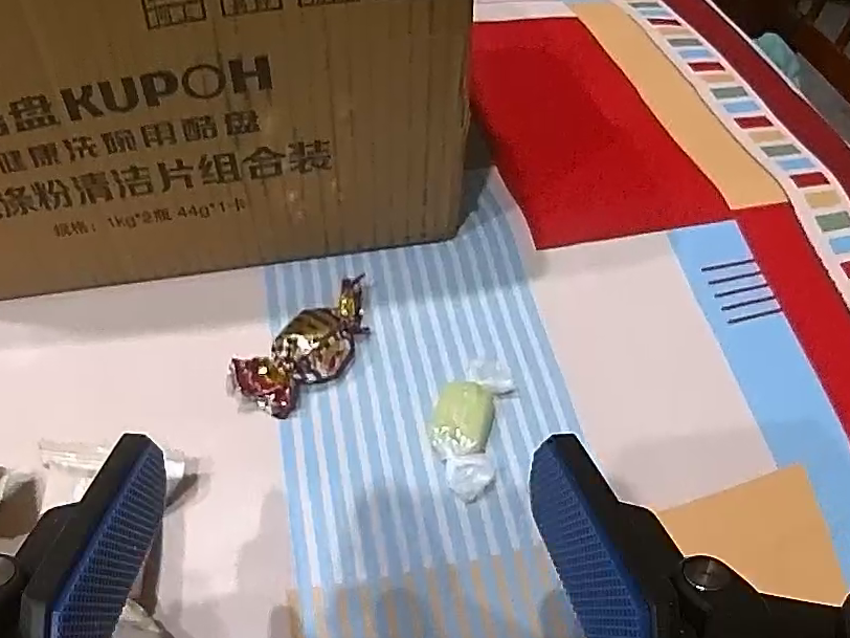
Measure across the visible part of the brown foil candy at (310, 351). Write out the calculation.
True size ≈ 2.4 cm
Edges: (289, 321), (330, 378)
Apparent size = sqrt((330 - 289)^2 + (378 - 321)^2) = 70 px
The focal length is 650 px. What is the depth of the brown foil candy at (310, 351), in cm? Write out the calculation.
Depth = focal length * true size / apparent size = 650 * 2.4 / 70 = 22.3 cm
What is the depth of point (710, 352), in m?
0.216
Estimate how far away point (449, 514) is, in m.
0.188
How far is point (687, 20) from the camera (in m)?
0.376
